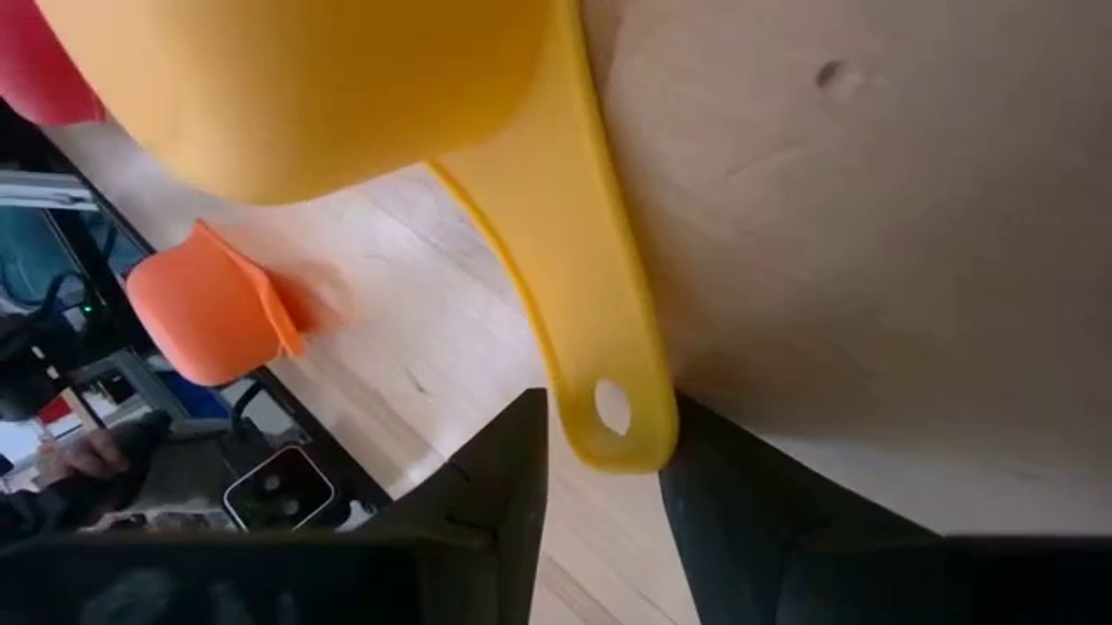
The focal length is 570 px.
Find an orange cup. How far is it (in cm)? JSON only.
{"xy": [202, 296], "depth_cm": 23.1}
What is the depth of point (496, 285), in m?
0.127
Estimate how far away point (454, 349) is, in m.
0.155
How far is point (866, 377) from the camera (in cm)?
7.8
